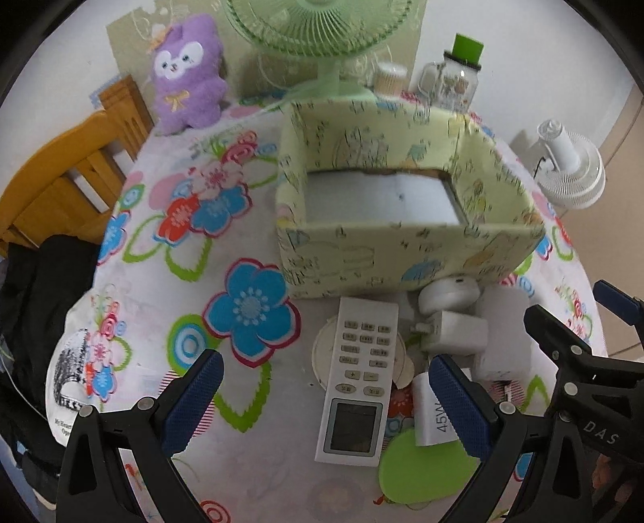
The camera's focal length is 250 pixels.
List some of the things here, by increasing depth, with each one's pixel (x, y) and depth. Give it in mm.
1. white power adapter: [432, 426], 135 mm
2. white remote control: [351, 431], 140 mm
3. green round coaster: [409, 474], 142 mm
4. white power adapter: [507, 355], 155 mm
5. white power adapter: [446, 332], 160 mm
6. yellow fabric box: [297, 122], 182 mm
7. cotton swab container: [391, 78], 323 mm

